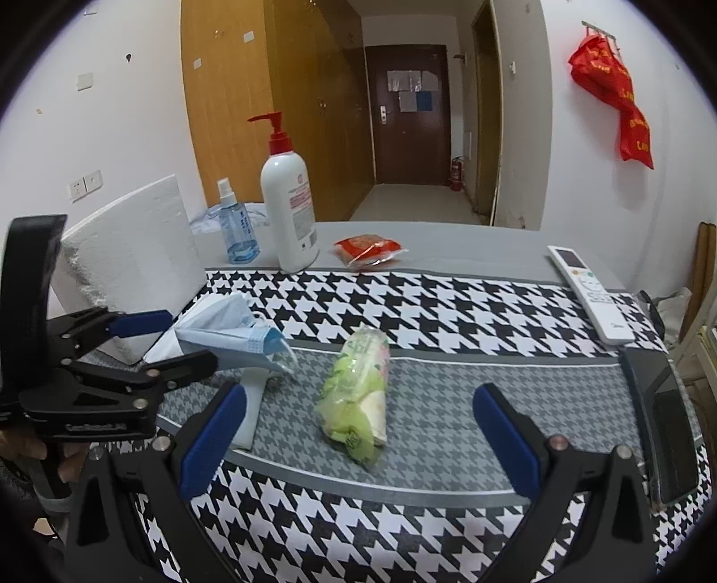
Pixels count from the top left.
Query: Measure how far the surface at (307, 163) and the surface at (392, 233) are from each other. (in centimetres) A rough figure will do. Return JSON.
Result: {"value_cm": 139}
Query: Measure how far the surface at (490, 511) and the surface at (304, 273) are from each other. (in centimetres) A rough figure will do. Return JSON.
Result: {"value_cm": 31}
Query: Measure how far the surface at (334, 518) and the surface at (201, 147) are from each other. (in centimetres) A rough figure will do. Return JSON.
Result: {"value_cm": 177}
Query: What is the distance between the camera and the surface at (201, 147) in centimetres? A rough figure will do. Return JSON.
Result: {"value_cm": 122}
Query: Would the surface at (334, 518) be more than 6.3 cm from the camera in this shot? Return JSON.
Result: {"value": true}
Query: Under 17 cm from the camera, the surface at (304, 273)? Return JSON.
Result: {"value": false}
Query: From the camera, how far is the surface at (307, 163) in centimetres? A rough figure will do. Return JSON.
Result: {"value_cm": 151}
